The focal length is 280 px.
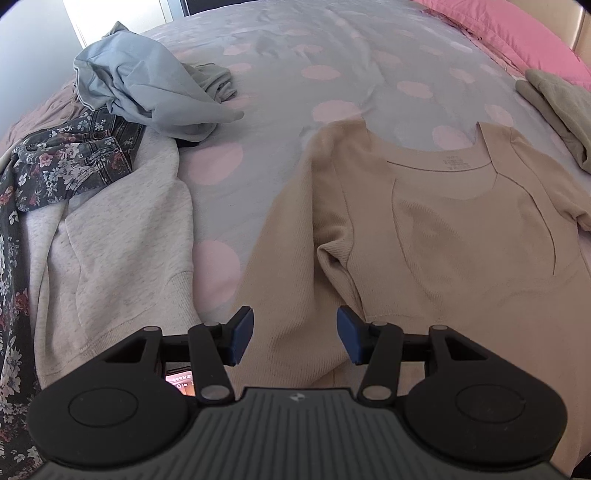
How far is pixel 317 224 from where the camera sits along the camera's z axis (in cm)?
24.4

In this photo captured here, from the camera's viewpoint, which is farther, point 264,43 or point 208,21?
point 208,21

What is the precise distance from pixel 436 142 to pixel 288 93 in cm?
24.2

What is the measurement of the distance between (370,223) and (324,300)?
8.5 cm

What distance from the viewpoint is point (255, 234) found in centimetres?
26.5

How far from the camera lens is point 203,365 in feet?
0.235

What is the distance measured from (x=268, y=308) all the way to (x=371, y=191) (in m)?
0.158

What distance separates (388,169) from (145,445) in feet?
1.052

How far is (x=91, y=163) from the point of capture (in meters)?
0.240

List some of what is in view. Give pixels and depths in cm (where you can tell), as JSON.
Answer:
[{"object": "grey sweatshirt", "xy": [110, 240], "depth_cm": 23.0}, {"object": "olive garment", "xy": [554, 107]}, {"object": "polka-dot bedsheet", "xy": [295, 92], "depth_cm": 39.9}, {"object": "dark floral garment", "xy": [66, 162]}, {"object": "crumpled pale blue garment", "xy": [147, 85], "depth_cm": 27.4}]

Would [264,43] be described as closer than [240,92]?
No

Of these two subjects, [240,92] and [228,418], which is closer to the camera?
[228,418]

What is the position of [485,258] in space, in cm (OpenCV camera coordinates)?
(19.4, 1.2, 23.5)

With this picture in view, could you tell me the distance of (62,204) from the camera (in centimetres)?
22.6

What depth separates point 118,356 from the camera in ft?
0.239

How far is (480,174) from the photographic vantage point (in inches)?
11.71

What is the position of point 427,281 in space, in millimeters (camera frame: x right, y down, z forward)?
(114, 31, 221)

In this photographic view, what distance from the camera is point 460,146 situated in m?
0.326
